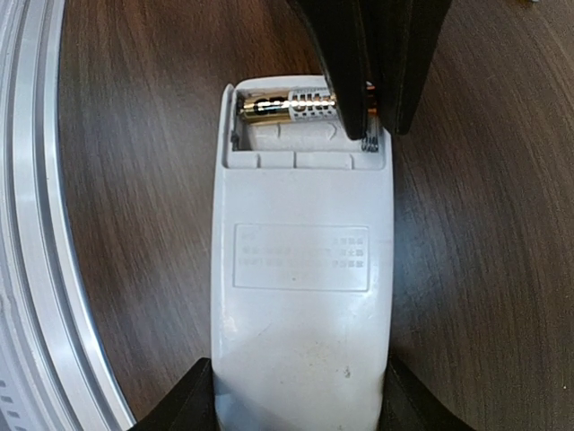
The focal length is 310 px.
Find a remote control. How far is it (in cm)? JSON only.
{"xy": [300, 270], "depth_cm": 8.4}
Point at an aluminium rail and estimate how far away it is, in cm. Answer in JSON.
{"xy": [26, 224], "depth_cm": 11.4}
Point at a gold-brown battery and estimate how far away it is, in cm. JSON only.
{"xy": [287, 109], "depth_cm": 9.1}
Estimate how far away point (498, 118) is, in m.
0.098
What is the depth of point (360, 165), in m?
0.087
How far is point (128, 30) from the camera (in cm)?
11.6
